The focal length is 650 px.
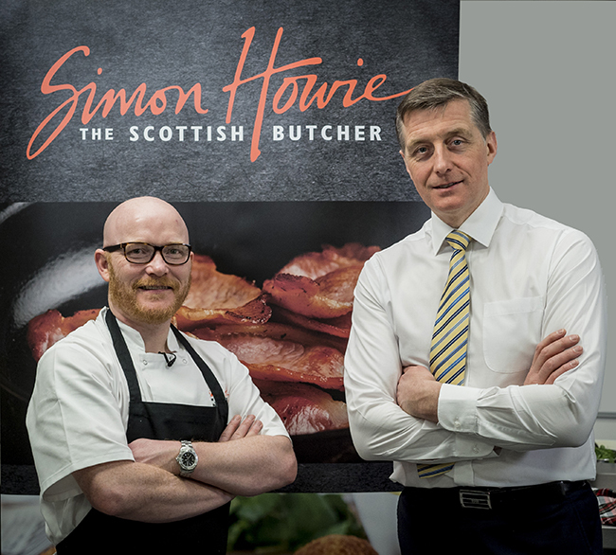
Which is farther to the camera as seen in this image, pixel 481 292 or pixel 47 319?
pixel 47 319

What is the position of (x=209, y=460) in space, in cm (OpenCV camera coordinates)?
(-33, 61, 215)

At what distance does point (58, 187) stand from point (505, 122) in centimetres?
237

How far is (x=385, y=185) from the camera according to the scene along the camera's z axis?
304 centimetres

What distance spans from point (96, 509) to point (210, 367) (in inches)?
25.5

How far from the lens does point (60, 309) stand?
10.0 ft

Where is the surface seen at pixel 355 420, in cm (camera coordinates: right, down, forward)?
(16, 48, 215)

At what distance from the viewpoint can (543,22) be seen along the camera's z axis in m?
3.54

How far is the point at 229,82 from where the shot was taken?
3.03 m

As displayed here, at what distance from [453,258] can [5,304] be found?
2100 millimetres

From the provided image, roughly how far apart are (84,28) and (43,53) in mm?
229

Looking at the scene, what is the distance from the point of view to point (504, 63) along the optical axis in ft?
11.5

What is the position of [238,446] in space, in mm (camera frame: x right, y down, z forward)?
(-241, 585, 2242)

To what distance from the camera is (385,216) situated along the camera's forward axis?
3.03 m

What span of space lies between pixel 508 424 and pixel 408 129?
1.04 m

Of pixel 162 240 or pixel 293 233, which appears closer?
pixel 162 240

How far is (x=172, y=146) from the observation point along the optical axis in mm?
3047

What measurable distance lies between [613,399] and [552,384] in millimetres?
2188

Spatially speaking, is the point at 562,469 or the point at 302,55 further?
the point at 302,55

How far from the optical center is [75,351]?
7.15ft

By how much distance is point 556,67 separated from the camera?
359 cm
